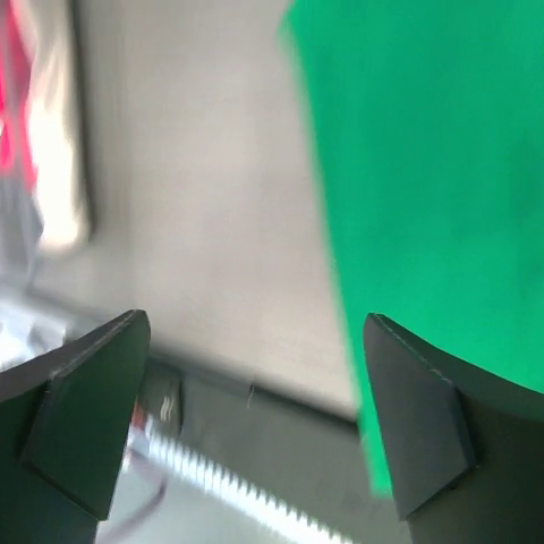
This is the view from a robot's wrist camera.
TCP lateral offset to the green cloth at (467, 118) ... 11.6 centimetres to the right
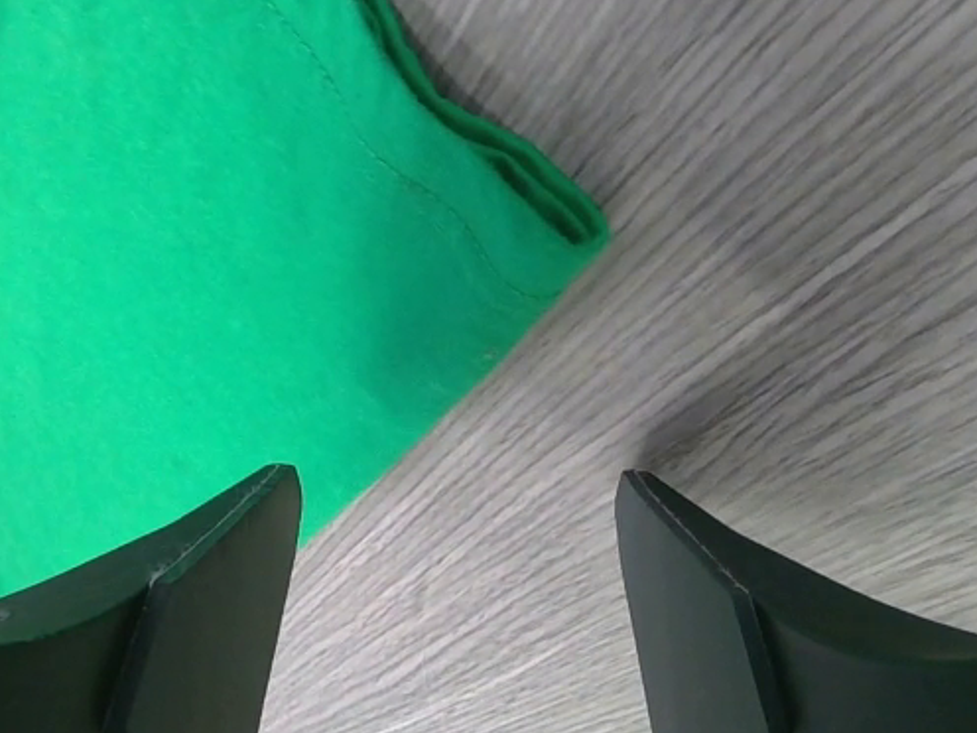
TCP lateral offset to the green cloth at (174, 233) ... 7.1 centimetres to the left
